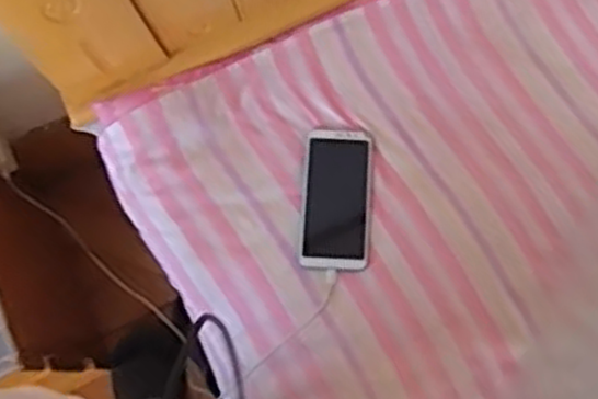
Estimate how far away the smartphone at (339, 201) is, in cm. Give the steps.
Edge pixels: (340, 129), (333, 271)
Physical size parallel to the image plane ≈ 15.8 cm
Size in the image = √((340 − 333)² + (271 − 129)²) = 142 px
Focal length ≈ 820 px
Distance from the camera = focal length × physical size / size in the image = 820 × 15.8 / 142 = 91.2 cm
